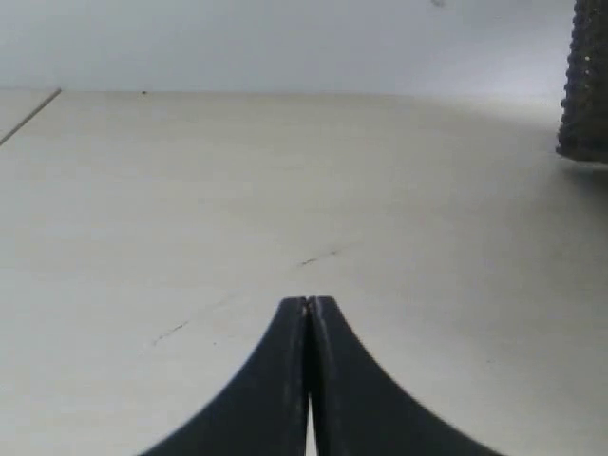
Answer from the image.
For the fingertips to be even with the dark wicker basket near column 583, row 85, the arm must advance 32.4 centimeters.
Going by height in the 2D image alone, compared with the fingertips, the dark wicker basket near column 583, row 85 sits higher.
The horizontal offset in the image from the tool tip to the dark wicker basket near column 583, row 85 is 24.4 centimeters right.
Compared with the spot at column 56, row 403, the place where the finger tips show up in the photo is higher.
